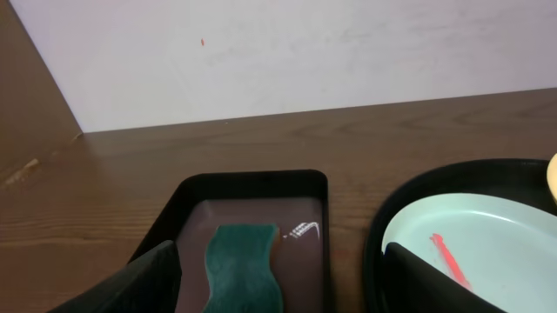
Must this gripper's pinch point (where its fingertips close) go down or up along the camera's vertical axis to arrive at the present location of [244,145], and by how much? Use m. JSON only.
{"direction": "up", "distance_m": 0.055}

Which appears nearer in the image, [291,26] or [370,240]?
[370,240]

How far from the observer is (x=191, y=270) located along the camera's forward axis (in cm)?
29.5

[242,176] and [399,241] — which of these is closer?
[399,241]

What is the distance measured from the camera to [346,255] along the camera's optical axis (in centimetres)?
29.0

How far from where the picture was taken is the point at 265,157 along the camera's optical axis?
0.475m

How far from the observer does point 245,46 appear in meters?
0.552

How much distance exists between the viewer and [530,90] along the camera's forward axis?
1.821ft

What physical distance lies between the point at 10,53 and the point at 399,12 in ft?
2.420

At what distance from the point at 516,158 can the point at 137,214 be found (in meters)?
0.503

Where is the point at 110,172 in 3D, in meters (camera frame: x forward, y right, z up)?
(0.504, -0.307, -0.028)

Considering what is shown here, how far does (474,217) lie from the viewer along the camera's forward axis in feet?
0.965

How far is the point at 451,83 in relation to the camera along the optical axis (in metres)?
0.559

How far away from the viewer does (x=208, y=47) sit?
55.9 centimetres

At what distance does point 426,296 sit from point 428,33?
569 millimetres

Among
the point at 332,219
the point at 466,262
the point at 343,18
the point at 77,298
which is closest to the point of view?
the point at 77,298

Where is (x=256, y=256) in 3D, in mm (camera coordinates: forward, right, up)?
(268, -23, -94)

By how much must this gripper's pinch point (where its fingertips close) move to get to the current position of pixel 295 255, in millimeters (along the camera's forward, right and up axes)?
(199, 16, -69)

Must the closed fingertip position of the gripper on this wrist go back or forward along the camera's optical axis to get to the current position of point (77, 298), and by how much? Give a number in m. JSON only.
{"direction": "back", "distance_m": 0.037}

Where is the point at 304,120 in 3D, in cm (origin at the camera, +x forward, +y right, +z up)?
(57.8, 4.8, 7.5)

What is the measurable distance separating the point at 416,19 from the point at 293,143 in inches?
12.43

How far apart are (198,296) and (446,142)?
0.408 meters

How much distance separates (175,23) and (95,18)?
0.162 metres

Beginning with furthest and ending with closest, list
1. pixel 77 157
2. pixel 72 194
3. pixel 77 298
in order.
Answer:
pixel 77 157
pixel 72 194
pixel 77 298

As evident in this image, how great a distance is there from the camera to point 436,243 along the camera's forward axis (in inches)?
10.92

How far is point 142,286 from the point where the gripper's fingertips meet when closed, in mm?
42
